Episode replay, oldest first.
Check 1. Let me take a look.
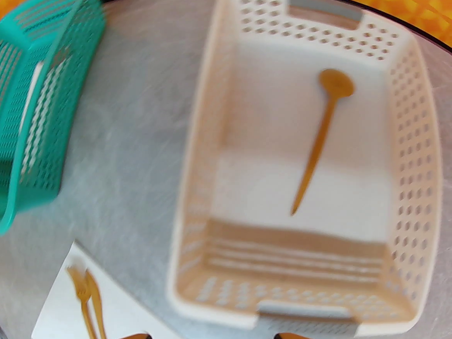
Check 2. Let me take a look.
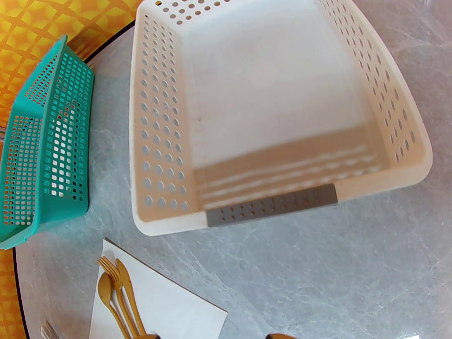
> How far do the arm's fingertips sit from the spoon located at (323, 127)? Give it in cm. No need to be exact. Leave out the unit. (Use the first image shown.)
23
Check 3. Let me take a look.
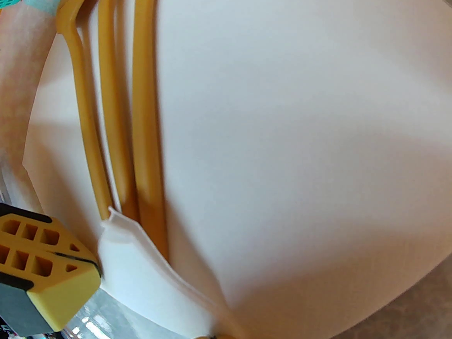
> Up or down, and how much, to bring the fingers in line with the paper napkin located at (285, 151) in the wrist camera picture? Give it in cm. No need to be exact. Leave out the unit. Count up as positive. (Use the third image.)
7
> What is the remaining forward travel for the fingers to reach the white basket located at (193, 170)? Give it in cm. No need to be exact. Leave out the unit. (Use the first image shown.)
11
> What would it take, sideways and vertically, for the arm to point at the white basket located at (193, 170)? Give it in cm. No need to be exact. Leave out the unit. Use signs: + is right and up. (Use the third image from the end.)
[-1, 3]
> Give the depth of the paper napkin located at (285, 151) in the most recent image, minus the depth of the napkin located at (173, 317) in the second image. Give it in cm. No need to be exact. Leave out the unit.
-21
